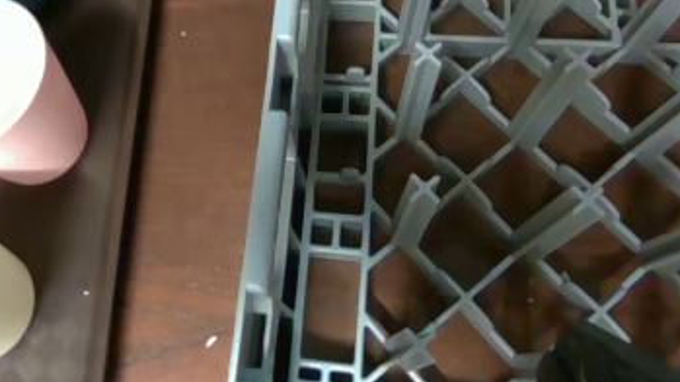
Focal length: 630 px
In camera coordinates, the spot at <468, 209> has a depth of 317 mm.
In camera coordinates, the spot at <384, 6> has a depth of 348 mm.
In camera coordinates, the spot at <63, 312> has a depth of 303 mm.
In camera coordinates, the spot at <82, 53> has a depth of 343 mm.
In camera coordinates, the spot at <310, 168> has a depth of 311 mm.
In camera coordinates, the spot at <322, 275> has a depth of 309 mm.
